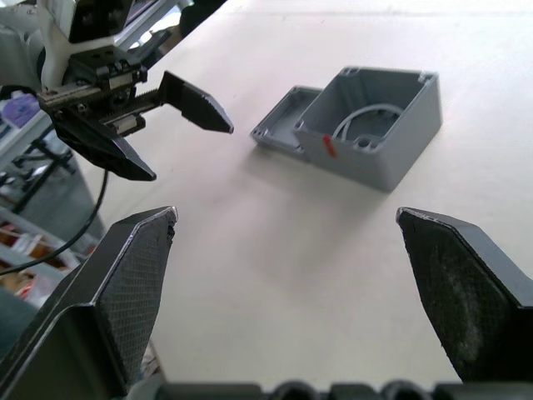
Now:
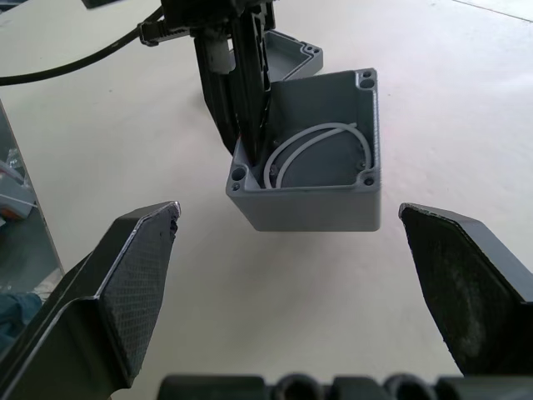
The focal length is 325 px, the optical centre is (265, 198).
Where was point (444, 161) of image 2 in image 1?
[494, 170]
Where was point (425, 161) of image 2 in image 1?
[473, 173]
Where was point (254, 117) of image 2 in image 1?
moved
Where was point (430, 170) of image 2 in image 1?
[480, 182]
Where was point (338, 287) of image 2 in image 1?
[401, 319]
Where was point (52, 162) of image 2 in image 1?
hidden
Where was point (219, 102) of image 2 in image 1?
moved
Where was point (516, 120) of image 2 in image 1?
out of view
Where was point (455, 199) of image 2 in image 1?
[514, 208]
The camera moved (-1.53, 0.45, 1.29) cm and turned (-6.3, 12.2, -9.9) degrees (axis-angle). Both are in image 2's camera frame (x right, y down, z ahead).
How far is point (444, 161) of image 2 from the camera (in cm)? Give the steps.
Match in image 1: (494, 170)
Lens distortion: too large to triangulate
Depth ≈ 20.2 cm
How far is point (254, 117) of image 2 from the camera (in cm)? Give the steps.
Match in image 1: it moved, so can't triangulate
Depth ≈ 15.5 cm
